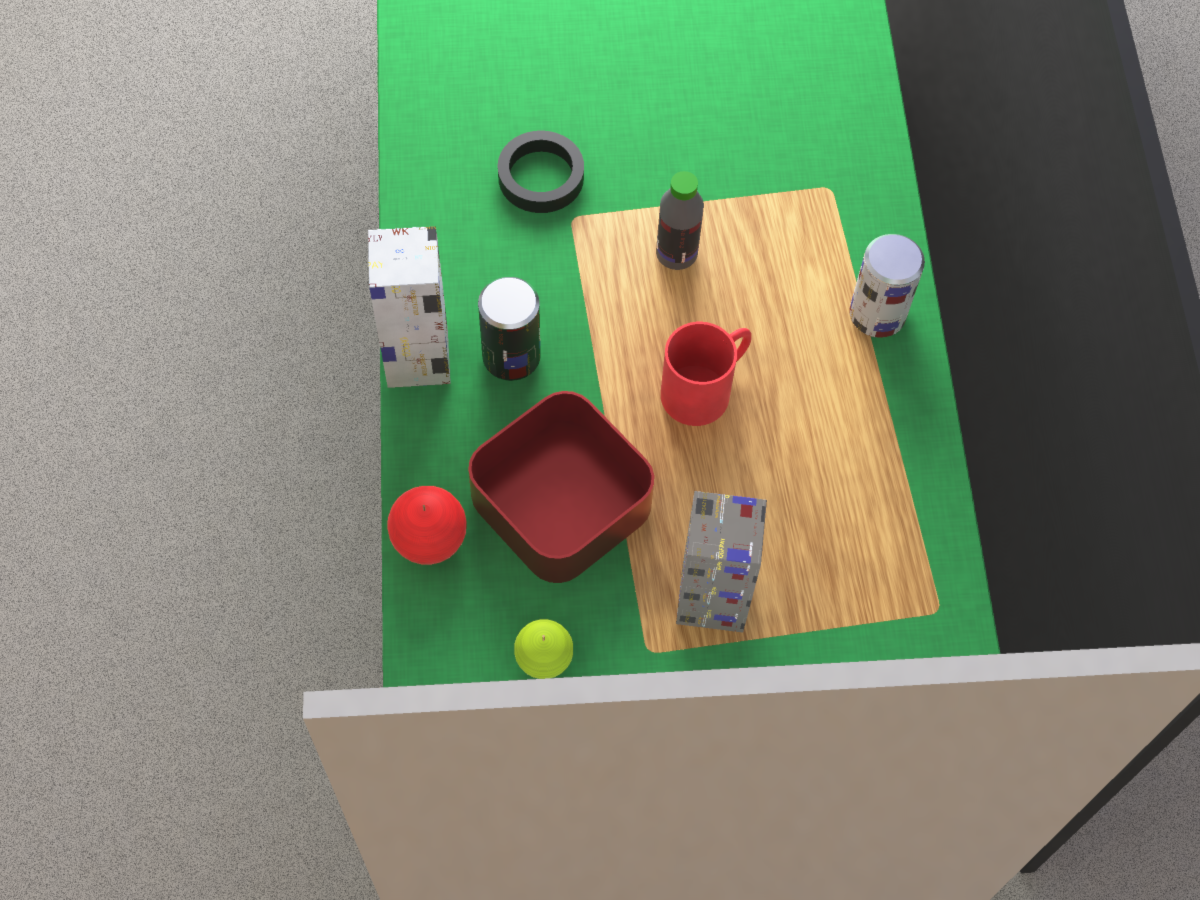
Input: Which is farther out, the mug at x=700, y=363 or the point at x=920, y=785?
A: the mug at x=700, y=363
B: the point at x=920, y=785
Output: A
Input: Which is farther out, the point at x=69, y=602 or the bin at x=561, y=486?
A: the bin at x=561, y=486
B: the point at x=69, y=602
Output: B
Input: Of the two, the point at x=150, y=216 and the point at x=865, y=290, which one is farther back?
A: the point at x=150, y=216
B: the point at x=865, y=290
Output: A
